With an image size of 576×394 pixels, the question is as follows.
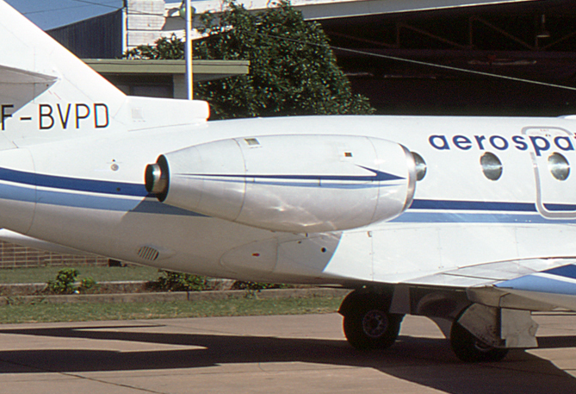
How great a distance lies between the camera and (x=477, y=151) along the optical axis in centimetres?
1436

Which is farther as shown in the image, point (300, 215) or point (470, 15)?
point (470, 15)

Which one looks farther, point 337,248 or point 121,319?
point 121,319

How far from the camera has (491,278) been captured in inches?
490

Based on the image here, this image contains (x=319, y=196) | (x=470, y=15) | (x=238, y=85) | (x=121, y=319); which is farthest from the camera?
(x=470, y=15)

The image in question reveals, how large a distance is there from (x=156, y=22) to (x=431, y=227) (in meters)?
22.3

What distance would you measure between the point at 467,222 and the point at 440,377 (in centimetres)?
195

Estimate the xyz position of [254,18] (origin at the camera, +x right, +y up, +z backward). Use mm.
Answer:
(-798, 4250, -31013)

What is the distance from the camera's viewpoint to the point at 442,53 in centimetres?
4352

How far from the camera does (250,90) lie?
95.2ft

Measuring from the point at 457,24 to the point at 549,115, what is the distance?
10711mm

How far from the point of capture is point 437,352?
49.8 ft

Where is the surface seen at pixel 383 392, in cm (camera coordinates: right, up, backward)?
(86, -176, -1178)

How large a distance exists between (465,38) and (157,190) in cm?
3366

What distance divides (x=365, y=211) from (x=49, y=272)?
55.9 ft

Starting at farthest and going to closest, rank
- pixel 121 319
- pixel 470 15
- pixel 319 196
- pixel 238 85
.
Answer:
1. pixel 470 15
2. pixel 238 85
3. pixel 121 319
4. pixel 319 196

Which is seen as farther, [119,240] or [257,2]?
[257,2]

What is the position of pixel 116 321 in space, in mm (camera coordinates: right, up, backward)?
(-2473, -1792, -19141)

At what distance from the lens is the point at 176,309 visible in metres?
20.8

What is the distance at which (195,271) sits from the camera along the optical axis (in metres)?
13.9

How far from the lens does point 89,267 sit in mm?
29734

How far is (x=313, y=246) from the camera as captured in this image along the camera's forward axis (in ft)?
44.2

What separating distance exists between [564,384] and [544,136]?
3657 mm
